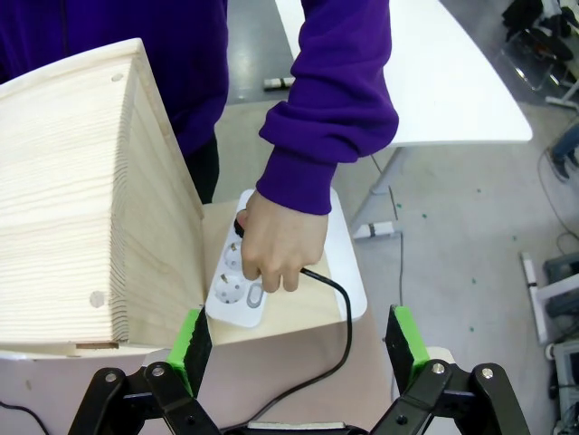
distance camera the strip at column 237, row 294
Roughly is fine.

37 centimeters.

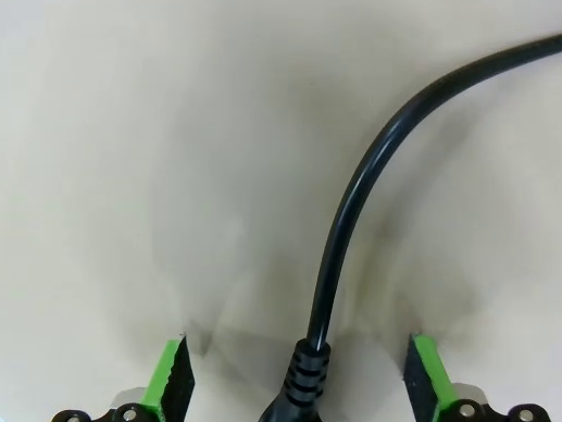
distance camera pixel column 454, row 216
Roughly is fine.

13 centimeters.

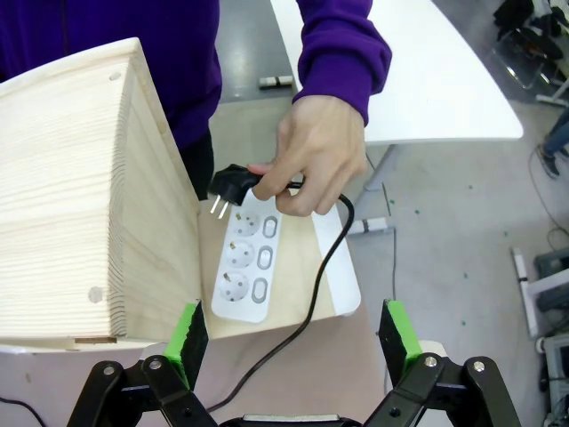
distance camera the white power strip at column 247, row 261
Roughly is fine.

40 centimeters.

